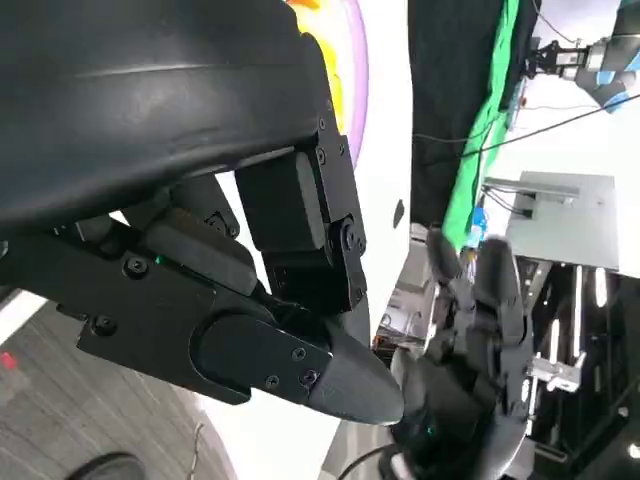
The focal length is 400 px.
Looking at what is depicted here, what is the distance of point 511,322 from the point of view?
0.206 m

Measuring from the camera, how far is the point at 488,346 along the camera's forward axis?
210mm

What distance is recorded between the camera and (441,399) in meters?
0.228

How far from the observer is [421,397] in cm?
23.2

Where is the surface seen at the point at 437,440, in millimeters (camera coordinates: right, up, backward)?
(65, -117, -228)

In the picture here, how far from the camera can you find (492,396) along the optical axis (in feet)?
0.693

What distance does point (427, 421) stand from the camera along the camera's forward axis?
0.229m

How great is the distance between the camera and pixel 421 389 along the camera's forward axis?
0.765 ft

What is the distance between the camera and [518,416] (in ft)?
0.700

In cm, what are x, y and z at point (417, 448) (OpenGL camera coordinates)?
(5.4, -12.2, -23.0)

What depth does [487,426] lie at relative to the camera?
0.213m
